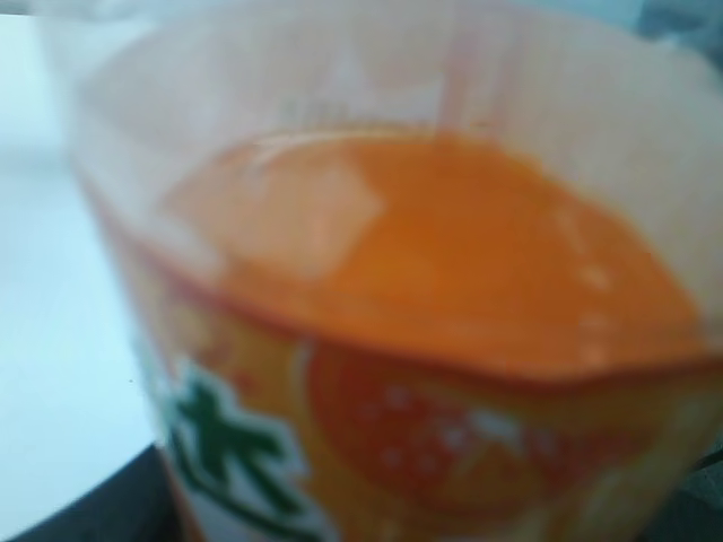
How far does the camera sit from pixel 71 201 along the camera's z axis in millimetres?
294

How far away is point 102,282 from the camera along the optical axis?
246 millimetres

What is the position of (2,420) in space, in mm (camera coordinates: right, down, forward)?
(-121, 57, 190)

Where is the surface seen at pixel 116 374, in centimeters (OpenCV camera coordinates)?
(-9.1, 4.5, 20.8)

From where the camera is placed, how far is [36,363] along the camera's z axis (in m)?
0.210

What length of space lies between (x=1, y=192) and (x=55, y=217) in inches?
1.59

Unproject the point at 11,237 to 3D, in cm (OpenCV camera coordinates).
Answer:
(-16.5, -0.7, 26.5)

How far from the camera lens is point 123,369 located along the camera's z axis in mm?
210

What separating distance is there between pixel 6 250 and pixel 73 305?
54 mm

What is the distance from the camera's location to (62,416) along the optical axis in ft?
0.634

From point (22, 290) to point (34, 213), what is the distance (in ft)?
0.190

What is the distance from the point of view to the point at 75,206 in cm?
29.2

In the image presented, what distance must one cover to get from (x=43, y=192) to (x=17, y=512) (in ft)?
0.599

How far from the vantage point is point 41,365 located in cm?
20.9

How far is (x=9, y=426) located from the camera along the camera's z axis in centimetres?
18.8

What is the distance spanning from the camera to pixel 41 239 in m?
0.265
